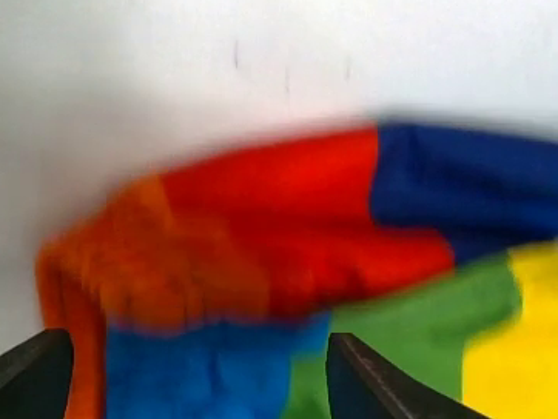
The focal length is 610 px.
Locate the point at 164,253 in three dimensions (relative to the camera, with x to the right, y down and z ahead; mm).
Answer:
(-35, 13, 180)

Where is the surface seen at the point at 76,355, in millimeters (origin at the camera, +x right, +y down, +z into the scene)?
(-64, 46, 184)

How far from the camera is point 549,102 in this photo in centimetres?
23.7

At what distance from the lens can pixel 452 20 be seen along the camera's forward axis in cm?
20.2

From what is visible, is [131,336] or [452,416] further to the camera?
[131,336]

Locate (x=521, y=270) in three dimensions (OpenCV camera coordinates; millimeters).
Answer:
(86, 22, 222)

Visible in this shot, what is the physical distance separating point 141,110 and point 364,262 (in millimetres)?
89

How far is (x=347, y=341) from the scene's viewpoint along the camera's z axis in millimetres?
135

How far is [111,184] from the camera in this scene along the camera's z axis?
0.580 ft

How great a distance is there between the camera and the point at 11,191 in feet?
0.540

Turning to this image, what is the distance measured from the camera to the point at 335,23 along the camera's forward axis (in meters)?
0.185

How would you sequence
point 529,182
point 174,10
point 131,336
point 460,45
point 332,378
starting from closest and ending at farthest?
1. point 332,378
2. point 174,10
3. point 131,336
4. point 460,45
5. point 529,182

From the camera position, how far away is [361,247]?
0.675ft

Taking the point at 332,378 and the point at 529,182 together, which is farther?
the point at 529,182

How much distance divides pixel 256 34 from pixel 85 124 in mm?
54

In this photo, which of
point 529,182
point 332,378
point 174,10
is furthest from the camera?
point 529,182

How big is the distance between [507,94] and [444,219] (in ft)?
0.159

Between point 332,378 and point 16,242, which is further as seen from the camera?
point 16,242

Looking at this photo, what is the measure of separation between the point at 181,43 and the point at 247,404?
11.7 centimetres

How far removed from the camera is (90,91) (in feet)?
0.533

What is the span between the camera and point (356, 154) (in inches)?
7.90

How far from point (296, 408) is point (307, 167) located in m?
0.084

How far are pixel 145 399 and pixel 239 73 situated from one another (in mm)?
107
